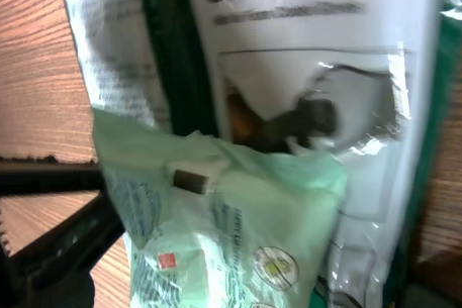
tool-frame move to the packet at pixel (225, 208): left: 0.01m, then up: 0.02m, then forward: 0.01m
